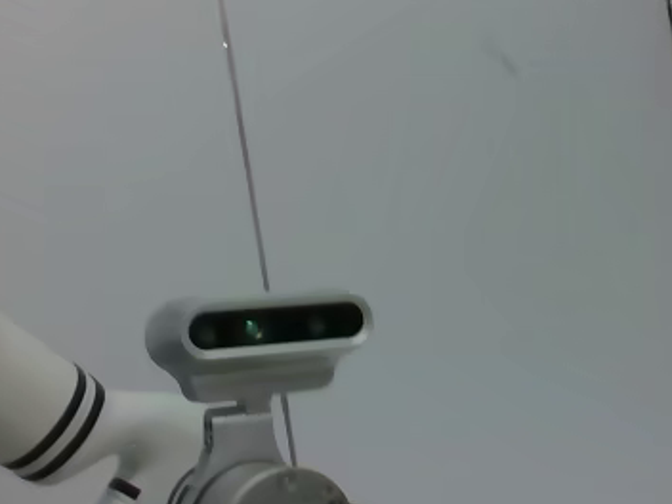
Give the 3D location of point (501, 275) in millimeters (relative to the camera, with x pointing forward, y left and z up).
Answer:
(989, -142, -21)

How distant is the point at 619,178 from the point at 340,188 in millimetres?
257

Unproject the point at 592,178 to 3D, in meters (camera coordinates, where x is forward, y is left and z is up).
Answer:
(1.014, -0.228, 0.065)

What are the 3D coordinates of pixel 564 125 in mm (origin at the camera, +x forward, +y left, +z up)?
(1012, -202, 113)

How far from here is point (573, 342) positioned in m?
1.00

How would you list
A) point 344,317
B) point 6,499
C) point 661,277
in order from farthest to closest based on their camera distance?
1. point 661,277
2. point 6,499
3. point 344,317

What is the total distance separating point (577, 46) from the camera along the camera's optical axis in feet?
3.35

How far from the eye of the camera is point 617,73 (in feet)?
3.37

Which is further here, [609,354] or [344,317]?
[609,354]

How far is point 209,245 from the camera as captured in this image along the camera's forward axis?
93.4cm

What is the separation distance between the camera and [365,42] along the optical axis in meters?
0.98

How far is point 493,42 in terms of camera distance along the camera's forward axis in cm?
100.2

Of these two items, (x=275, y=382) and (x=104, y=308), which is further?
(x=104, y=308)

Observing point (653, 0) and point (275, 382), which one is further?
point (653, 0)

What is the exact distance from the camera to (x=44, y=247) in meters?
0.91

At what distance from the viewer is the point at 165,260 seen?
36.45 inches

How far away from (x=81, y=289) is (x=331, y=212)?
20.6 centimetres

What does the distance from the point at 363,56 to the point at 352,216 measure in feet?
0.45

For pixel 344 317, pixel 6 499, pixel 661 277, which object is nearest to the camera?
pixel 344 317

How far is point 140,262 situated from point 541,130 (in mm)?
363

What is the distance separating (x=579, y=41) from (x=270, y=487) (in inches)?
25.24

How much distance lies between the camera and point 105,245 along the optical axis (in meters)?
0.92

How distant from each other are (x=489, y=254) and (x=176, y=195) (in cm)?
26.9
